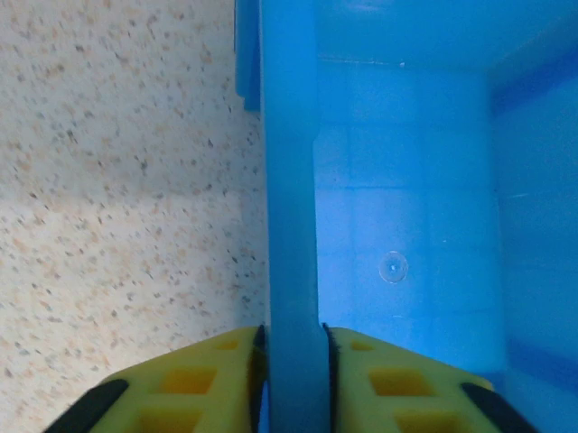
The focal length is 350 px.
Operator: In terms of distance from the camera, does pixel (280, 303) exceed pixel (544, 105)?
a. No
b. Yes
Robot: a.
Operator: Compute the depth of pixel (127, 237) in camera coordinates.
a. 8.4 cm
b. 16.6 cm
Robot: b.
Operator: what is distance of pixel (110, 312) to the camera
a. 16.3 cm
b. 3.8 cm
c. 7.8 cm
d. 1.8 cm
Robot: a.
